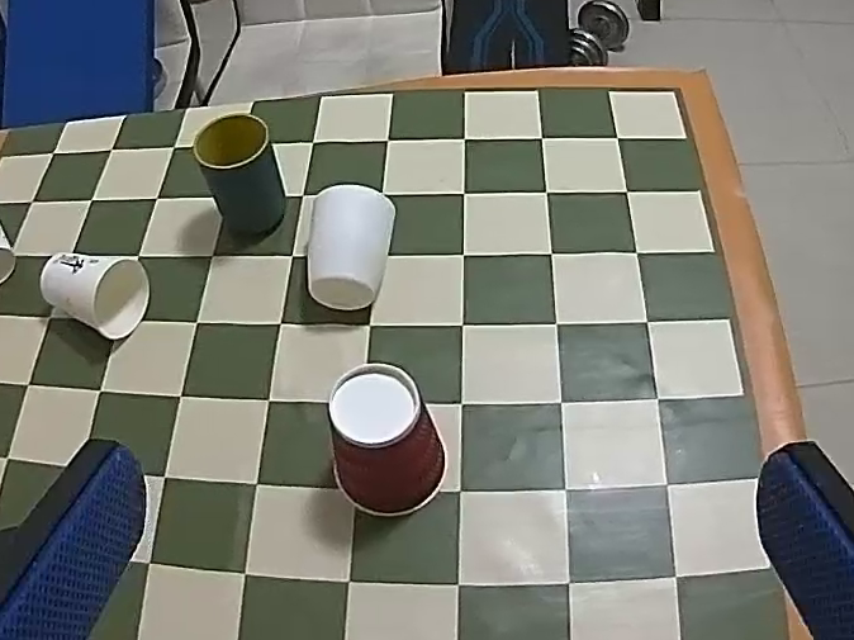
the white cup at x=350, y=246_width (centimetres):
7.9
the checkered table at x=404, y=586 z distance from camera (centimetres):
56.4
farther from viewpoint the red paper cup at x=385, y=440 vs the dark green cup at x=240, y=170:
dark green cup
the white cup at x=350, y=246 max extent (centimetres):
12.3
